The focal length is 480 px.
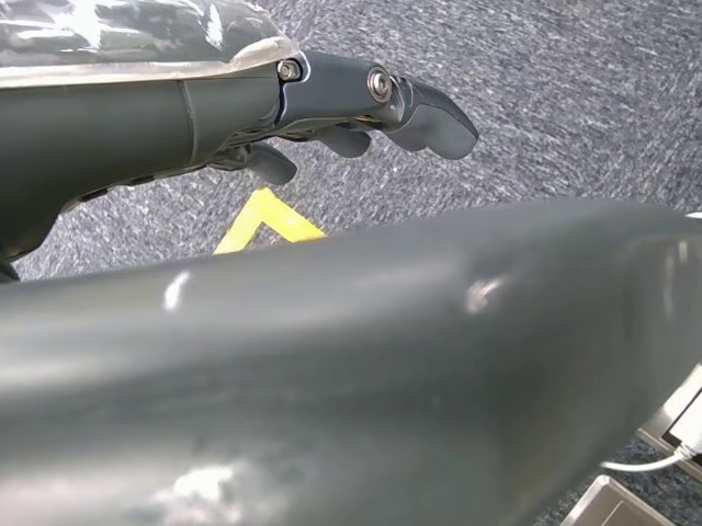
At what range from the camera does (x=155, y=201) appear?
640 millimetres

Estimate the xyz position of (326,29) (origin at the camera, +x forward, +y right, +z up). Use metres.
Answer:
(0.584, -0.030, 0.288)

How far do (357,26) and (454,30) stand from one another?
119mm

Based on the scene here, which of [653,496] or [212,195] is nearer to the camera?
[653,496]

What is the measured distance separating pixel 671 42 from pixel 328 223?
38.3cm

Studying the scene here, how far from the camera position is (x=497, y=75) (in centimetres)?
49.7

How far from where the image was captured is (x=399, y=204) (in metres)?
0.54

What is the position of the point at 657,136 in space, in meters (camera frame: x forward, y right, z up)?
(0.439, 0.284, 0.118)

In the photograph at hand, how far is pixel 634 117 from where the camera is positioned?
0.45 m

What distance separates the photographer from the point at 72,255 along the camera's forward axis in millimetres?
695

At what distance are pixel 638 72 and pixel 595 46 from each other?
0.05 meters

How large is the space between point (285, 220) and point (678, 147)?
1.300ft

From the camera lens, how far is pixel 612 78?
0.46 metres

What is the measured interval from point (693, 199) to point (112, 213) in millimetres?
694

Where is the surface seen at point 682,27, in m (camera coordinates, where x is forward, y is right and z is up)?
(0.435, 0.305, 0.216)

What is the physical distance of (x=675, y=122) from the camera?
1.424ft

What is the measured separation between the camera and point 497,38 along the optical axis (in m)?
0.50

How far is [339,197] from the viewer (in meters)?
0.57

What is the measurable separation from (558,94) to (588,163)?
7.7cm
